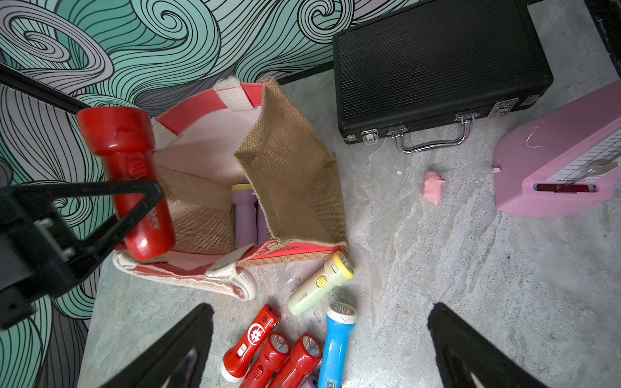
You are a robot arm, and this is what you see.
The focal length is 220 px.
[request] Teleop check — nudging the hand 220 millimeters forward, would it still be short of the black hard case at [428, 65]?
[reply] yep
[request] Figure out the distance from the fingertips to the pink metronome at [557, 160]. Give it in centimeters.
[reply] 29.6
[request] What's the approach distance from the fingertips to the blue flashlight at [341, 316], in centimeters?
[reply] 15.2
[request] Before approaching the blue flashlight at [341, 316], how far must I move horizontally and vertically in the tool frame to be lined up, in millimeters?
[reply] right by 38, down by 213
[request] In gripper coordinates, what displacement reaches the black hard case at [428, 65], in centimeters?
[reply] right by 18.0, up by 10.1, forward by 34.3
